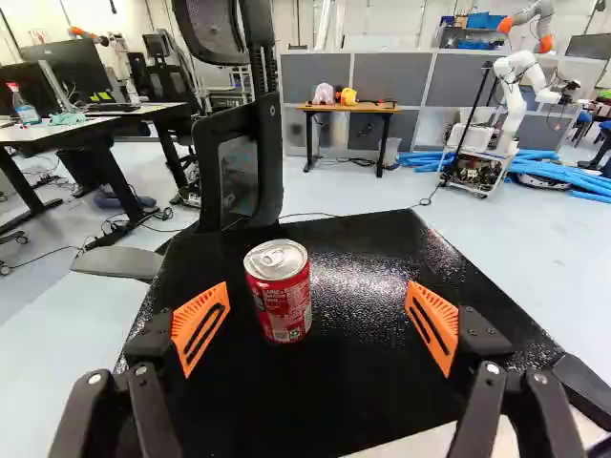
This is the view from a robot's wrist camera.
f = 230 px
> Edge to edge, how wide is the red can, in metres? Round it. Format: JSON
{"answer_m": 0.05}
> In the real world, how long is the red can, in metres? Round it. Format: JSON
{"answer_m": 0.11}
